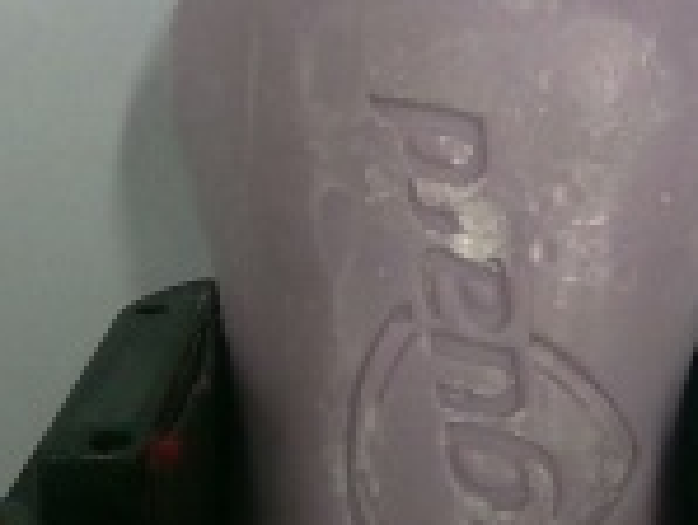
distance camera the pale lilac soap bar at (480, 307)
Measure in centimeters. 7.1
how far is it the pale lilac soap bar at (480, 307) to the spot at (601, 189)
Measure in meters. 0.012
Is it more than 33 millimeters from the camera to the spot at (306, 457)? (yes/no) Yes
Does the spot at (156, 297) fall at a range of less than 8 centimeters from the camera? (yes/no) No
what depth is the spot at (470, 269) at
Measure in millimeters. 72
